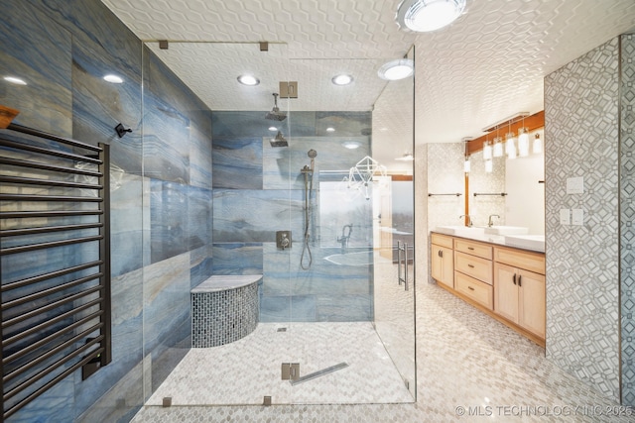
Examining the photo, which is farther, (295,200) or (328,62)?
(295,200)

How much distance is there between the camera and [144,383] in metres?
1.60

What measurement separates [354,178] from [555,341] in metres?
2.10

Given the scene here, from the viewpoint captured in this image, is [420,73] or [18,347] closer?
[18,347]

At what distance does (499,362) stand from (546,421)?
55cm

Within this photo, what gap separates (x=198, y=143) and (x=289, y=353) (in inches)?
79.7

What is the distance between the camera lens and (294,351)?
2.05m

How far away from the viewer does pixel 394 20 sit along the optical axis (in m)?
1.42

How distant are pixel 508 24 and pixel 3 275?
2.70 m

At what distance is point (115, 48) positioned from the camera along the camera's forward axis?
139cm

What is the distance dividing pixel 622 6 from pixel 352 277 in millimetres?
2407

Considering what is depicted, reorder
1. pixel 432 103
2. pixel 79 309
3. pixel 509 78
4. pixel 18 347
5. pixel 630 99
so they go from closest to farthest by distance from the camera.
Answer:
pixel 18 347 < pixel 79 309 < pixel 630 99 < pixel 509 78 < pixel 432 103

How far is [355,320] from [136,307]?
170 centimetres

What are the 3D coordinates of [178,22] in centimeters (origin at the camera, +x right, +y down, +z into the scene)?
(-83, -113, 146)

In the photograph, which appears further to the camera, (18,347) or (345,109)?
(345,109)

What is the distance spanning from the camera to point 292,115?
2.16 metres

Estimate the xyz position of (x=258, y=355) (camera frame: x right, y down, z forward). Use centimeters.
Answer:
(-50, 122, 207)

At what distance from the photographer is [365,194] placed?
86.7 inches

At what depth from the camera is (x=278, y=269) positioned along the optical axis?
2447mm

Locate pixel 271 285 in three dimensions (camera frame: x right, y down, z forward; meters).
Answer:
(-0.47, 0.75, 2.46)

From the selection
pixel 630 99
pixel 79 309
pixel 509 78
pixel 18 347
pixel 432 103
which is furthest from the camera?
pixel 432 103

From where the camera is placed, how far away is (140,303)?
1.57 metres

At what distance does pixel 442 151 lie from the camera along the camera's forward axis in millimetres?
4035
